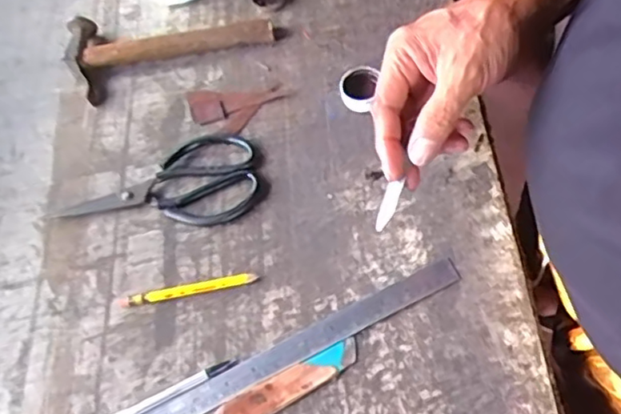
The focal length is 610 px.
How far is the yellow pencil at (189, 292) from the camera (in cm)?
57.0
